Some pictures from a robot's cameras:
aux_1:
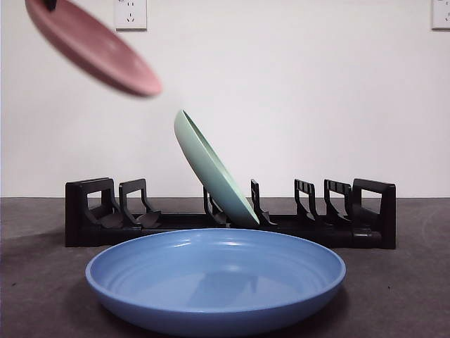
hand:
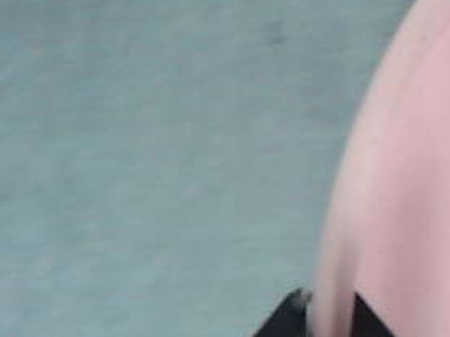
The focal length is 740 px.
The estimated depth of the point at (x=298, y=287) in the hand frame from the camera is 44cm.
